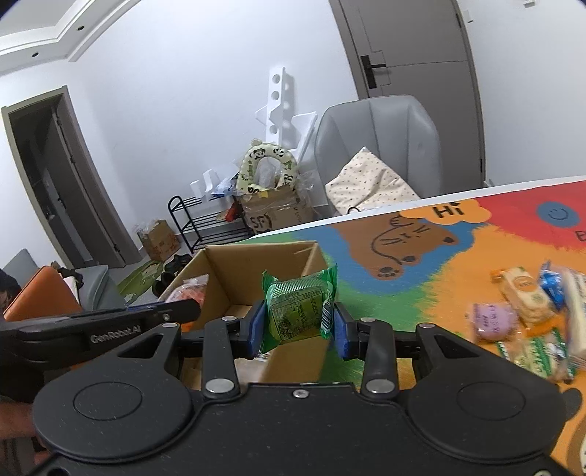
Query: Compute the depth of pixel [253, 255] in camera coordinates. A rough figure will do.
Result: 1 ft
Query: Compute the depth of pixel [289, 17] in camera coordinates. A rough figure will do.
Result: 4 ft
Query: Compute the depth of pixel [189, 99] in camera coordinates. A rough figure will do.
Result: 6 ft
Query: Compute the depth of pixel [73, 248] in camera coordinates. A rough figure will do.
Result: 8 ft
Query: Compute the depth of pixel [167, 122] in camera coordinates. A rough figure will do.
Result: 6 ft
